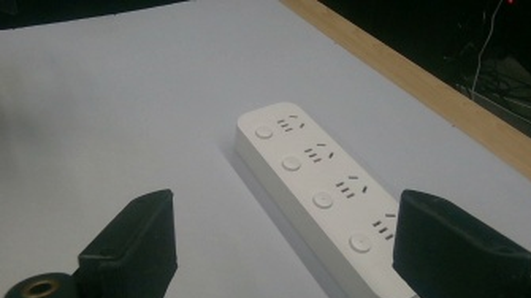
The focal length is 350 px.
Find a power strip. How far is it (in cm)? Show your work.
Pixel: (316, 191)
Edge pixels: (304, 238), (376, 181)
Apparent size = √((376 - 304)² + (238 - 181)²) = 92 px
True size ≈ 7.4 cm
Depth = focal length · true size / apparent size = 350 · 7.4 / 92 = 28.2 cm
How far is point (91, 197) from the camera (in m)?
0.283
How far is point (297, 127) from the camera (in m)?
0.309
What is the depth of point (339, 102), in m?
0.393
